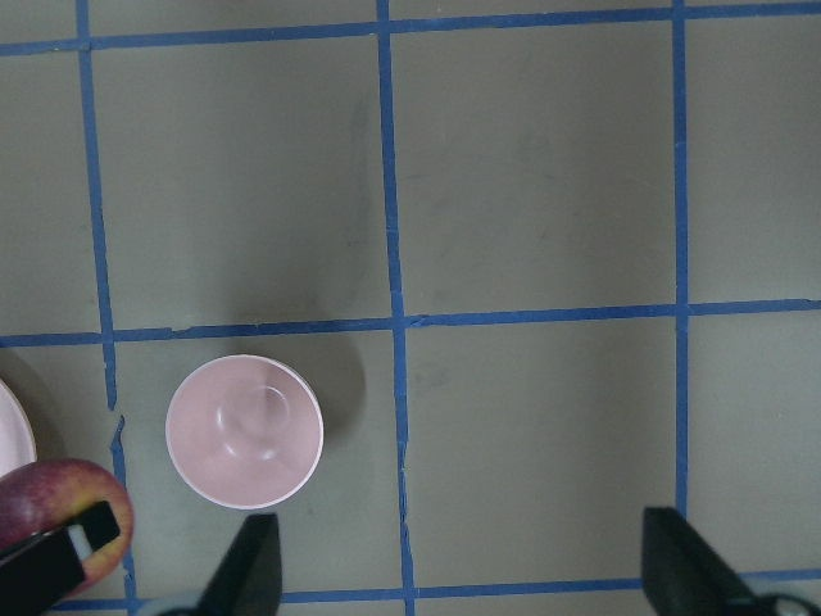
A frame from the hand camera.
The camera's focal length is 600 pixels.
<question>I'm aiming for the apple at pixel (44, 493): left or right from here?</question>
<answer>My answer: left.</answer>
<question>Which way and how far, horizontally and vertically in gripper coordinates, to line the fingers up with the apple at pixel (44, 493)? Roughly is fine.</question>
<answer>Move the gripper 8 in left and 2 in down.</answer>
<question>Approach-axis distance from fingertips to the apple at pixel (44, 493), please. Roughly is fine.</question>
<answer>It's 6 in.</answer>
